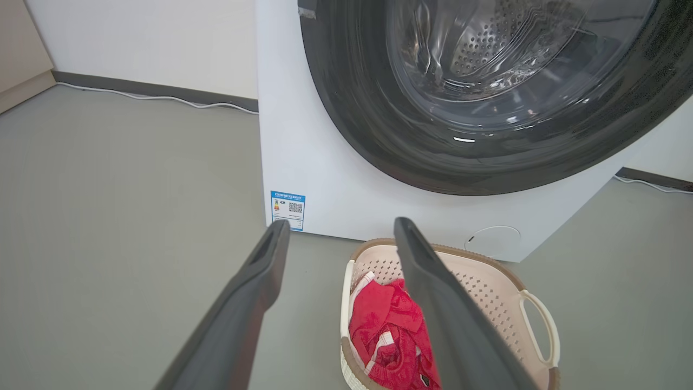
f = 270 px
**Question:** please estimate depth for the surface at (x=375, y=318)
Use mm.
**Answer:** 391 mm.

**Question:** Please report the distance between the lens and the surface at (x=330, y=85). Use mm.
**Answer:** 243 mm.

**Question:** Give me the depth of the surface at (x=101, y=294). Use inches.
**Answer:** 13.7 in.

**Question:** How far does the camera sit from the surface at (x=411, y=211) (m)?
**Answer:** 0.421 m.

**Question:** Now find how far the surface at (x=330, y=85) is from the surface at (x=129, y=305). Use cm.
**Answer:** 39.8 cm.

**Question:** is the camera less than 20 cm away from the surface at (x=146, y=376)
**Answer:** No.

